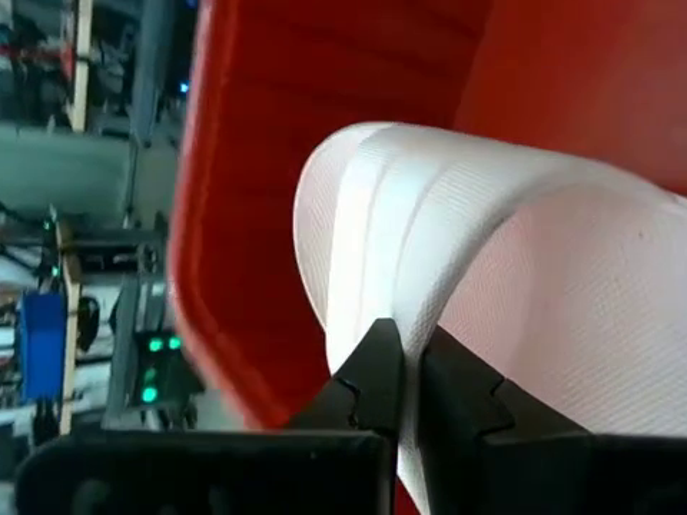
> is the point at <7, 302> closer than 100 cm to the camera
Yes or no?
no
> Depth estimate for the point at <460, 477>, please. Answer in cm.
about 6.4 cm
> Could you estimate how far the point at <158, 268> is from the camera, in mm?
about 3219 mm
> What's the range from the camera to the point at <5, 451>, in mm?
about 3379 mm
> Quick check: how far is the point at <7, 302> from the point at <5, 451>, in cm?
about 117.5 cm
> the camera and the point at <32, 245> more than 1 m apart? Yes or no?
yes
